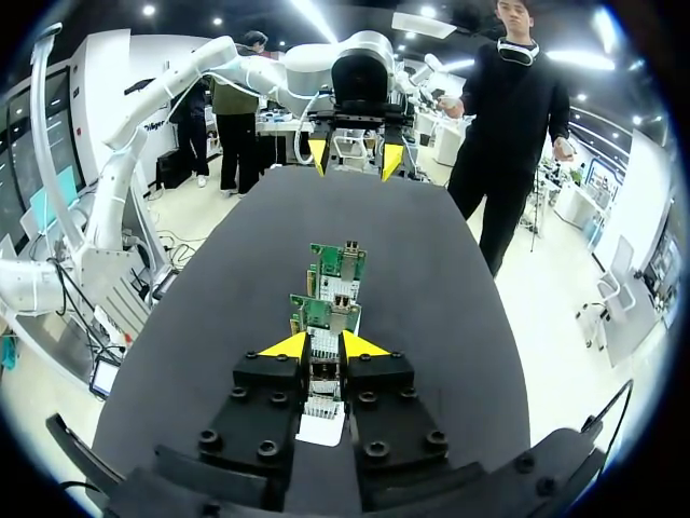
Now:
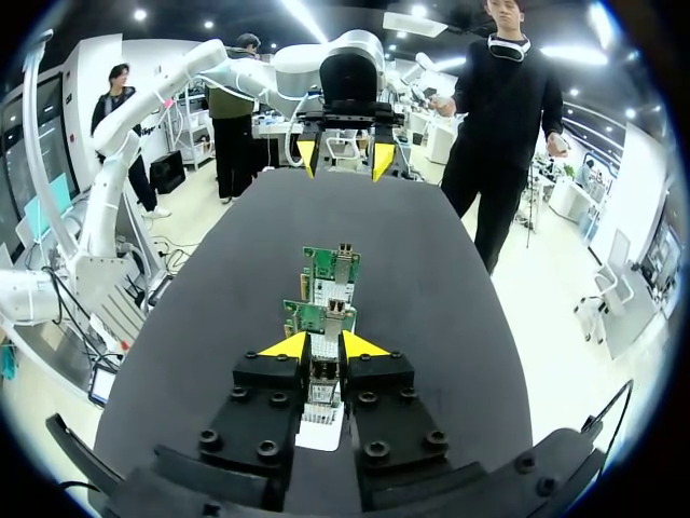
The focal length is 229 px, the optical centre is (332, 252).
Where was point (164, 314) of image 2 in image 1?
[168, 310]
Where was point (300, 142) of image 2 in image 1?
[311, 141]
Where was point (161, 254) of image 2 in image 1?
[166, 248]
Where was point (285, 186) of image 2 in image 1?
[293, 183]
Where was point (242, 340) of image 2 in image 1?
[245, 336]
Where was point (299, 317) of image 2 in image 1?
[305, 312]
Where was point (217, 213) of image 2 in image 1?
[224, 209]
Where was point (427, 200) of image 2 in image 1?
[433, 201]
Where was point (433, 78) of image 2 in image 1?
[442, 79]
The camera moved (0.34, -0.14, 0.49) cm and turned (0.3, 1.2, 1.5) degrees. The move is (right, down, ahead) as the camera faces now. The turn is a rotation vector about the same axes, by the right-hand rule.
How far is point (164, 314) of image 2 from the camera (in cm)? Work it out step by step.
Same point in image 1: (168, 310)
Lens distortion: too large to triangulate
Estimated depth ≈ 32.8 cm
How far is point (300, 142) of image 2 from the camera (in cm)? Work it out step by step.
Same point in image 1: (311, 141)
Lens distortion: too large to triangulate
Estimated depth ≈ 22.9 cm
